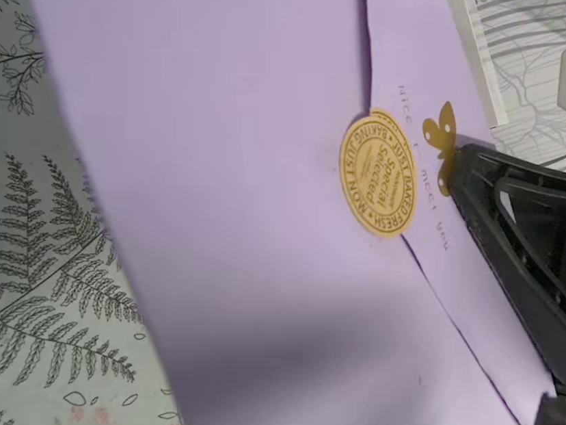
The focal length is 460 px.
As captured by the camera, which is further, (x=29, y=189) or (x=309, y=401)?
(x=29, y=189)

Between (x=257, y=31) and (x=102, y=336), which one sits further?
(x=102, y=336)

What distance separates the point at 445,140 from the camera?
124mm

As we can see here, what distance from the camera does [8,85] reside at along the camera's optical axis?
20.5 cm

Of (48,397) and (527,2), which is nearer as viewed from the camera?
(48,397)

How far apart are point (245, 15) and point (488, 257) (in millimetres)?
99

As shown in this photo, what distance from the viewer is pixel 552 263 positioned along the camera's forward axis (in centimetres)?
14.5

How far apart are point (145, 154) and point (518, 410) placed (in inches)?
5.15

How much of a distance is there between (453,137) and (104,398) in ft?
0.538

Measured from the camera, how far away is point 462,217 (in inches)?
4.96

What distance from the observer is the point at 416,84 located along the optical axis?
0.388 feet

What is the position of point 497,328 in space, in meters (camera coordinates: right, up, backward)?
(0.064, -0.033, -0.130)

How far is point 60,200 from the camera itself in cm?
21.2

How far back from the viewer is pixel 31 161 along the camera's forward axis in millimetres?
206

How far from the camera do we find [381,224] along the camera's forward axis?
0.336 feet

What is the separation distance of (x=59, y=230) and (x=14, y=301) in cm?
2.8

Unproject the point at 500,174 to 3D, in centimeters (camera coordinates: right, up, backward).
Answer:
(6.5, 1.0, -12.7)

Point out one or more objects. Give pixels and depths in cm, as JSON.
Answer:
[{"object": "round gold sticker", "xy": [379, 183], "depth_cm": 10.3}]
